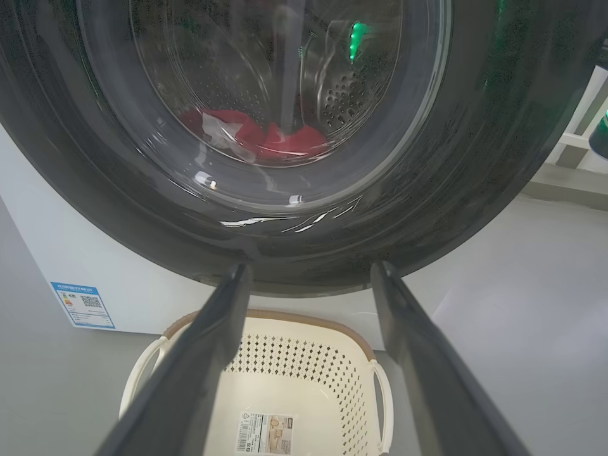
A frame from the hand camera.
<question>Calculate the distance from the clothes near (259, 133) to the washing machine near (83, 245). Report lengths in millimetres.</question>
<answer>270</answer>
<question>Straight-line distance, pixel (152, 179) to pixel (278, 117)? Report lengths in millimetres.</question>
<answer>161</answer>
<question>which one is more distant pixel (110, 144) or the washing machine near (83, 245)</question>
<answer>washing machine near (83, 245)</answer>
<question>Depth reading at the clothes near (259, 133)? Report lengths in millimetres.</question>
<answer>385</answer>
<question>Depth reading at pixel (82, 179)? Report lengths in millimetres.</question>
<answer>302</answer>
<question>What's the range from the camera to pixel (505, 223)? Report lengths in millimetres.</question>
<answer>978</answer>
